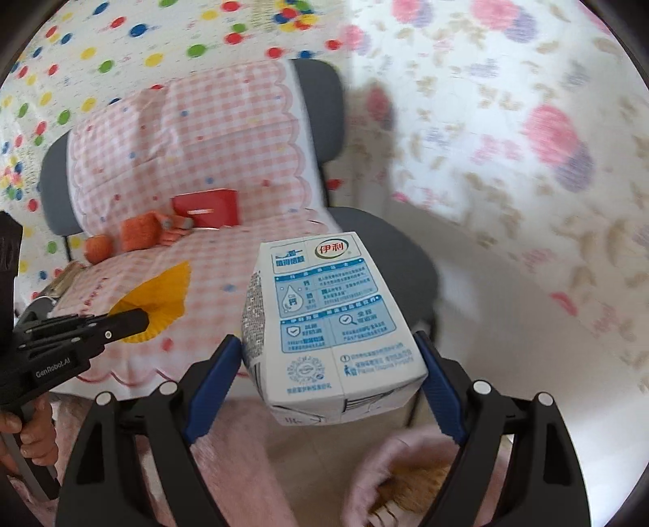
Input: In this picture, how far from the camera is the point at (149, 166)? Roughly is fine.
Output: roughly 38 cm
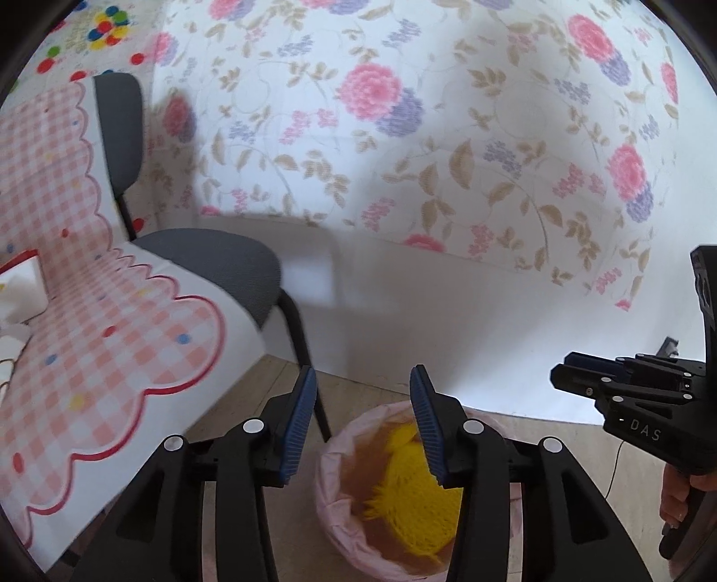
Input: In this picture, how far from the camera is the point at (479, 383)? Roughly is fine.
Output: roughly 63 cm
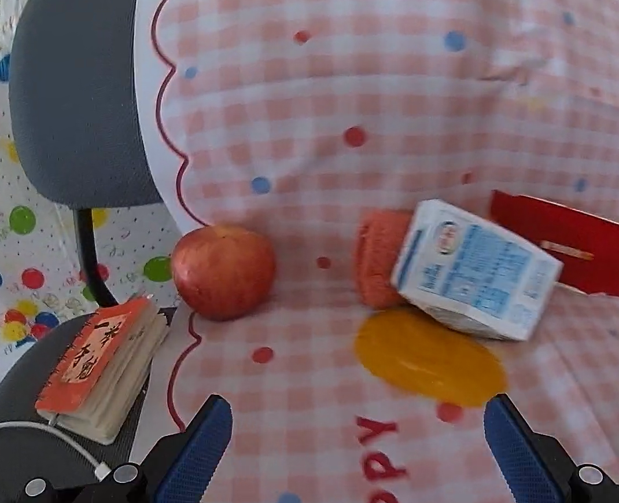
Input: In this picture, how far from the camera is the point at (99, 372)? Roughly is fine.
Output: roughly 18 cm
